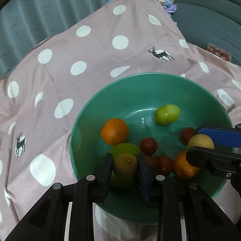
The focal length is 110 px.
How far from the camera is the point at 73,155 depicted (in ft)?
0.389

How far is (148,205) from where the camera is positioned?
102 mm

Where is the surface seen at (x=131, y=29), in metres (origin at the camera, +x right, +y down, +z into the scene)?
(0.040, -0.387, 0.372)

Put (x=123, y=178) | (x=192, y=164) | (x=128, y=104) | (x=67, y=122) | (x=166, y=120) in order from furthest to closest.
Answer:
(x=67, y=122)
(x=128, y=104)
(x=166, y=120)
(x=123, y=178)
(x=192, y=164)

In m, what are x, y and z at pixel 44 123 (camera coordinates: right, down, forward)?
(-0.223, 0.005, 0.281)

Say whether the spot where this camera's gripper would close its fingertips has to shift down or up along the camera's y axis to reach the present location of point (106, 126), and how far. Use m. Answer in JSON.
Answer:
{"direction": "up", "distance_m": 0.032}

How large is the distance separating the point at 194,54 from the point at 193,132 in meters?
0.444

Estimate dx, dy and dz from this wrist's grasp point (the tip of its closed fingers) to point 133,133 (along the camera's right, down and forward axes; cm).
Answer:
(1.8, -1.8, 7.0)

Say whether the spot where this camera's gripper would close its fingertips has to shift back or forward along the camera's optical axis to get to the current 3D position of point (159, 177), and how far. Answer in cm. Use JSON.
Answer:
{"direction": "back", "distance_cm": 5.4}

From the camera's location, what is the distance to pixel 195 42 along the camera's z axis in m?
0.361

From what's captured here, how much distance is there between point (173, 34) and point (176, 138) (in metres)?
0.502

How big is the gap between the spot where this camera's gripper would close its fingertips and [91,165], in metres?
0.049

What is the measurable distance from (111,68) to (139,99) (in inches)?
8.58

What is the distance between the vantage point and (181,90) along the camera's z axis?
16.8 cm

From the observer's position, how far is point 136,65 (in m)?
0.341

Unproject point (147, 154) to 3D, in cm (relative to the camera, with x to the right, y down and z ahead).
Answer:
(3.9, 5.1, 16.0)

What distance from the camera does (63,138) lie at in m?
0.196

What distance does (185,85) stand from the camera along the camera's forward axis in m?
0.157

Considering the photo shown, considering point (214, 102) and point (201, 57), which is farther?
point (201, 57)

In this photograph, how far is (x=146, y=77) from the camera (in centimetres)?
18.2

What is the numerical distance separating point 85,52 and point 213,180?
0.530 m

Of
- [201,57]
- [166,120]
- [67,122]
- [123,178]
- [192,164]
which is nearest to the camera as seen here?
[192,164]

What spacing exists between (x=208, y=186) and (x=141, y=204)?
0.079 metres

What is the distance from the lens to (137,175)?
10.4 cm

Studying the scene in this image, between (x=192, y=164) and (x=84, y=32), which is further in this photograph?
(x=84, y=32)

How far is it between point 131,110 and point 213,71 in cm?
41.3
